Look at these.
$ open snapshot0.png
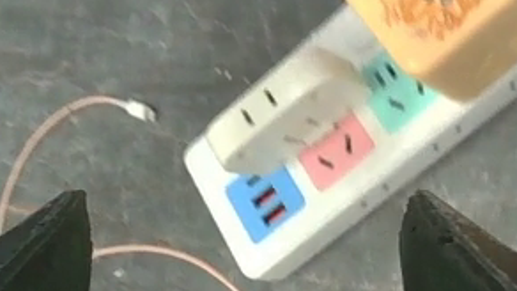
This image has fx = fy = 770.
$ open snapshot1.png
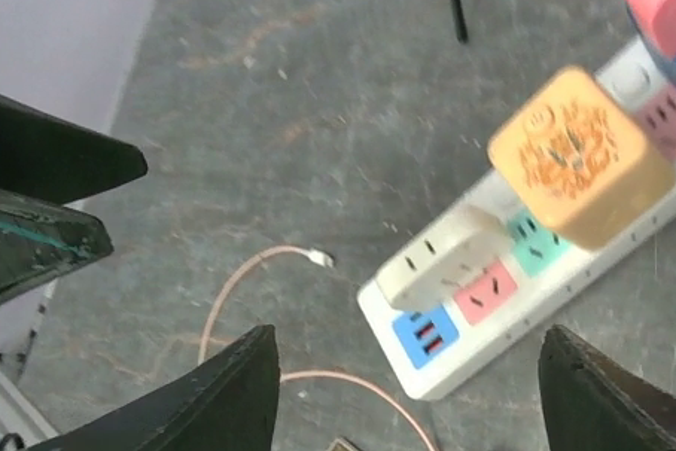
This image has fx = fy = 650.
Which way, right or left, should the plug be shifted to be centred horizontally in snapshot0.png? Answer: left
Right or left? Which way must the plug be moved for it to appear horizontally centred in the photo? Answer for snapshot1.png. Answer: left
